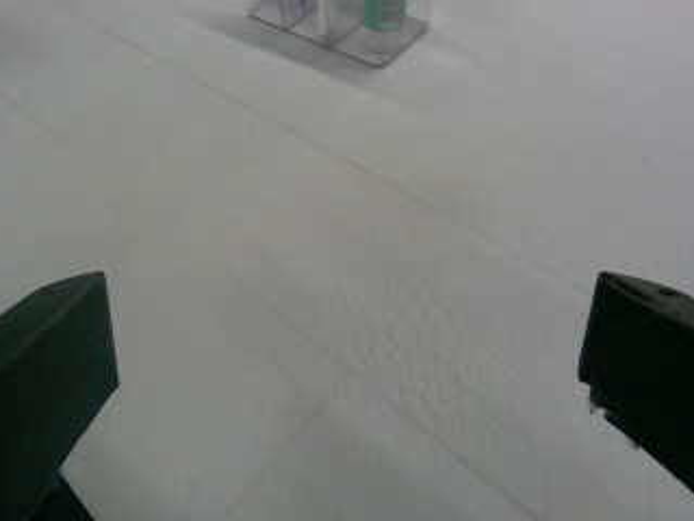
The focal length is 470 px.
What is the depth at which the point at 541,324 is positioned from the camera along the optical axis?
0.208 m

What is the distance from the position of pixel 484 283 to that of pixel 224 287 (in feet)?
0.397

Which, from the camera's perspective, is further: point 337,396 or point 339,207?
point 339,207

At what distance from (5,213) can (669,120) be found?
374 millimetres

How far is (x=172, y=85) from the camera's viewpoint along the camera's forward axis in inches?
12.21

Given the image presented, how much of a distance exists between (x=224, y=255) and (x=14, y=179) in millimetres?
157

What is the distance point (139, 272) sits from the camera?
9.12 inches

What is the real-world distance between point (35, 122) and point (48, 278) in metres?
0.135

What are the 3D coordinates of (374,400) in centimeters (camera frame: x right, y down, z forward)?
(1.1, 5.7, 19.3)

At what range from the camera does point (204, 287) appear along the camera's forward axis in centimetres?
22.5

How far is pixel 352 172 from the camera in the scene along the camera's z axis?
258mm

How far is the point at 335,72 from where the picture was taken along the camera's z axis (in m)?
0.305

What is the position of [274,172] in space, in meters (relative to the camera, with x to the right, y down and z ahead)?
(-0.041, -0.049, 0.262)

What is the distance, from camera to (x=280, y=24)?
1.094 ft

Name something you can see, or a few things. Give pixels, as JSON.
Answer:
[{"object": "clear organizer", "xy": [337, 24]}]

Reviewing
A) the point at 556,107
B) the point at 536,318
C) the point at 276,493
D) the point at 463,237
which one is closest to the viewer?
the point at 276,493

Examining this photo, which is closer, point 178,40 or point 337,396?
point 337,396

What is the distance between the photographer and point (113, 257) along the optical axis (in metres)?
0.237
